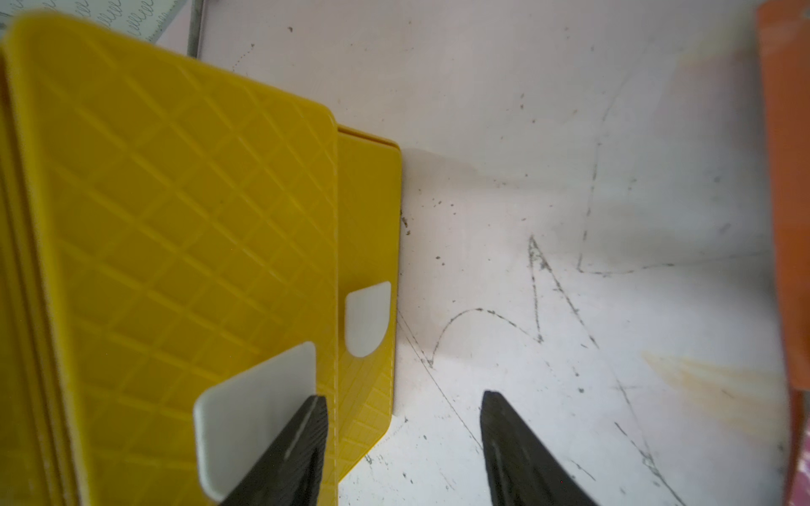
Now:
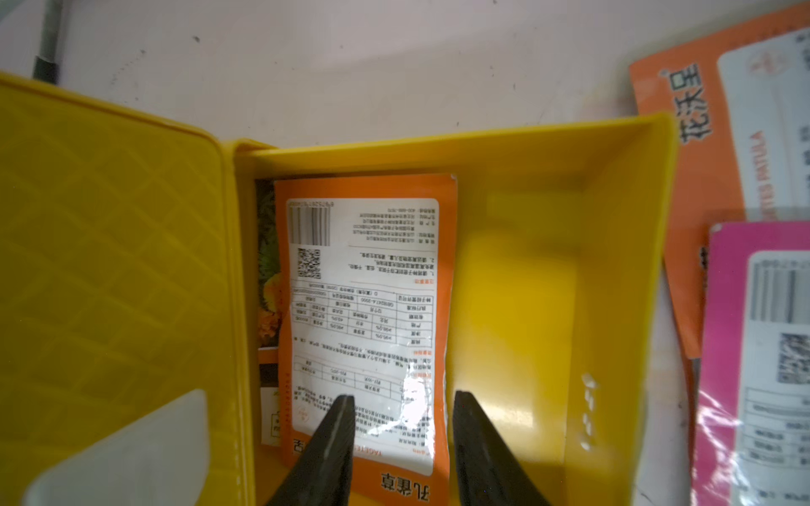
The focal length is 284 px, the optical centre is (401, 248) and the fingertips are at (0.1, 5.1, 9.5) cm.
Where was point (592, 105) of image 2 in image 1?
[694, 64]
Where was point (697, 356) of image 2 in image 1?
[806, 387]
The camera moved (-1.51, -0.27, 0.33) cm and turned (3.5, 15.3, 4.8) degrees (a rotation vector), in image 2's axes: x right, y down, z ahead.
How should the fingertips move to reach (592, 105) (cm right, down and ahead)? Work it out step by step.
Match in image 1: (694, 64)
Lens distortion: small
With the camera's turn undone = (694, 64) rotated by (-3.5, -15.3, -4.8) degrees = (551, 103)
Disparity in x = 551 - 592 = -41 px
Pixels from centre = 551 - 401 = 150 px
Depth = (focal length · move right - pixels from centre · move ahead) / disparity = (284 · (-1.51) - 150 · 0.33) / (-41) = (-428.84 - 49.5) / (-41) = -478.34 / (-41) = 11.7 cm
Right of the camera ≈ 7.9 cm
Down from the camera ≈ -5.5 cm
From the fingertips = (right, down, depth) - fingertips = (7.9, -5.5, 11.7) - (0.1, 5.1, 9.5) = (7.8, -10.6, 2.2) cm
Would closing now pinch that exact spot? no
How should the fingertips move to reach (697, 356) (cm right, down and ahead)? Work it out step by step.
Match in image 1: (806, 387)
Lens distortion: small
With the camera's turn undone = (806, 387) rotated by (-3.5, -15.3, -4.8) degrees = (650, 345)
Disparity in x = 650 - 697 = -47 px
Pixels from centre = 650 - 401 = 249 px
Depth = (focal length · move right - pixels from centre · move ahead) / disparity = (284 · (-1.51) - 249 · 0.33) / (-47) = (-428.84 - 82.17) / (-47) = -511.01 / (-47) = 10.9 cm
Right of the camera ≈ 11.4 cm
Down from the camera ≈ 3.9 cm
From the fingertips = (right, down, depth) - fingertips = (11.4, 3.9, 10.9) - (0.1, 5.1, 9.5) = (11.3, -1.2, 1.4) cm
Would closing now pinch that exact spot? no
